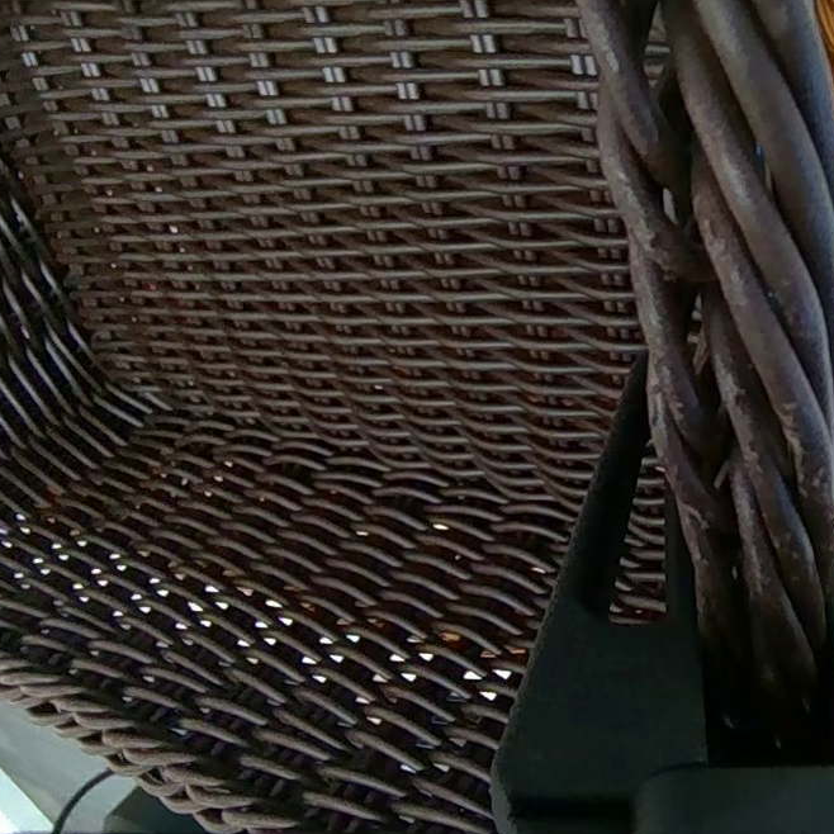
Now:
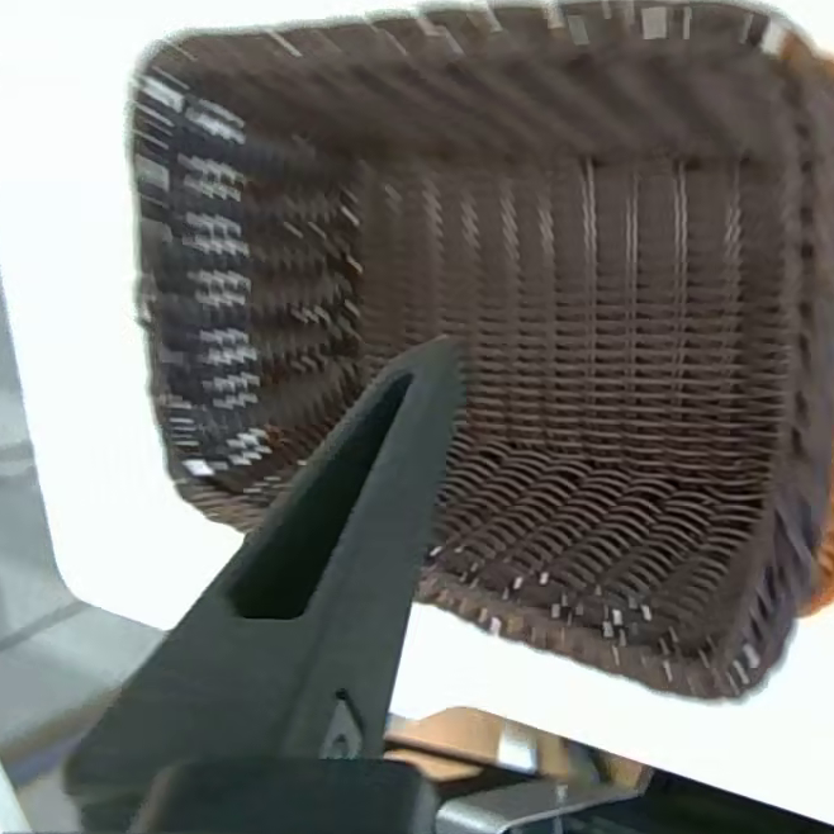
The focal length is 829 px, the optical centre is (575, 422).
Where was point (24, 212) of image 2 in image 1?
out of view
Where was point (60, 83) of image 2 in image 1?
out of view
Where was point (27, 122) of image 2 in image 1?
out of view
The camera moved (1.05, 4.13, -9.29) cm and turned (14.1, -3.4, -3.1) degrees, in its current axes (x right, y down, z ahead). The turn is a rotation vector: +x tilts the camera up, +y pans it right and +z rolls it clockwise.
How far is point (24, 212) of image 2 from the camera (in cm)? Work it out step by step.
Same point in image 1: out of view, so can't triangulate
Depth ≈ 51.9 cm
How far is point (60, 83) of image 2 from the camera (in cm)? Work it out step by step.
Same point in image 1: out of view, so can't triangulate
Depth ≈ 48.5 cm
